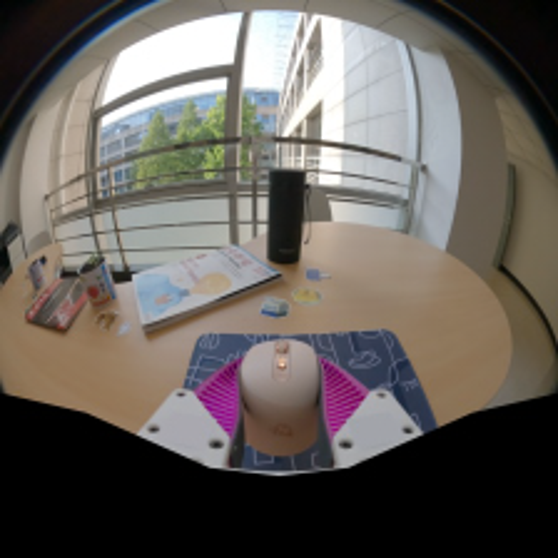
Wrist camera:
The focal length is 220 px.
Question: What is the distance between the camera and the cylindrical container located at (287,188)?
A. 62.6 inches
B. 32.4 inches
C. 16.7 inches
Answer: C

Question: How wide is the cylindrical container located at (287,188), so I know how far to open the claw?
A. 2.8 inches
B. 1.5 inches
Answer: A

